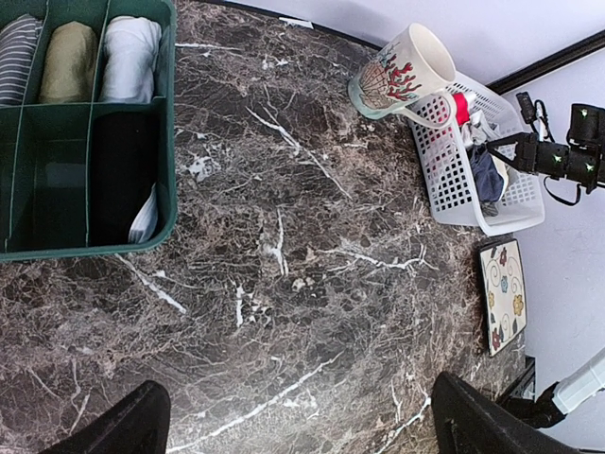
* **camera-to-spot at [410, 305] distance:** 426 millimeters.
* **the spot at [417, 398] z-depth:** 404 millimeters.
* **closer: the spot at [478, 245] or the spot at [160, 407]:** The spot at [160, 407].
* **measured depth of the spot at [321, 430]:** 322 millimeters.
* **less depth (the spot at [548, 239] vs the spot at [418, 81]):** The spot at [418, 81].
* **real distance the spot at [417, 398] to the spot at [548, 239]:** 550 millimeters.
